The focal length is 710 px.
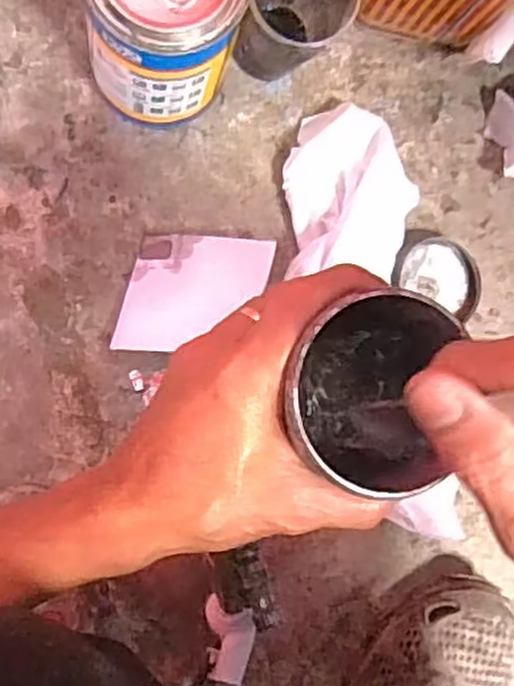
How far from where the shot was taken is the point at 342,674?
24.09 inches

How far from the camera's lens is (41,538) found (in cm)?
27.7

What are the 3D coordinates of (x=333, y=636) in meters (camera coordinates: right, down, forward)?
(0.063, 0.252, 0.610)

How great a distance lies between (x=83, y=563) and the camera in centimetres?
28.0

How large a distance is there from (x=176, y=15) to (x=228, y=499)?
30.5 cm

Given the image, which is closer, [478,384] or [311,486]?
[478,384]

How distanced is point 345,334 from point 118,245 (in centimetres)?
28.4

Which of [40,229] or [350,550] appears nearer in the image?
[40,229]

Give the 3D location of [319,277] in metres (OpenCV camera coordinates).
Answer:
(0.023, -0.025, 0.283)

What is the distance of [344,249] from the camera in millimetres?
539

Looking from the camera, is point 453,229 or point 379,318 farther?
point 453,229

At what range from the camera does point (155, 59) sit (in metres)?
0.440

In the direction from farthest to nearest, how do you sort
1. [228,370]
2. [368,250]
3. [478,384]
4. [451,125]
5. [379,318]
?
[451,125], [368,250], [379,318], [228,370], [478,384]

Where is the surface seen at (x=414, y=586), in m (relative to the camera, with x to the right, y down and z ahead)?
(0.129, 0.205, 0.606)

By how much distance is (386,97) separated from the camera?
1.950 feet

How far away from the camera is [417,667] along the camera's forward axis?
57.1 centimetres

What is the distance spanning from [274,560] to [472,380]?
0.416 m

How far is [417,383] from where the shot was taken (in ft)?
0.694

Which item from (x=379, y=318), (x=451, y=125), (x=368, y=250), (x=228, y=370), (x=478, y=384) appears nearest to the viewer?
(x=478, y=384)

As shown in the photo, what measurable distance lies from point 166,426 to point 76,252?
0.989ft

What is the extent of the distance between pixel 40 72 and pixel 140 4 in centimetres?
15.2

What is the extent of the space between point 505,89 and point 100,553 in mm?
517

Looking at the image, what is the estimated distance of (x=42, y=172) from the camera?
54.5cm
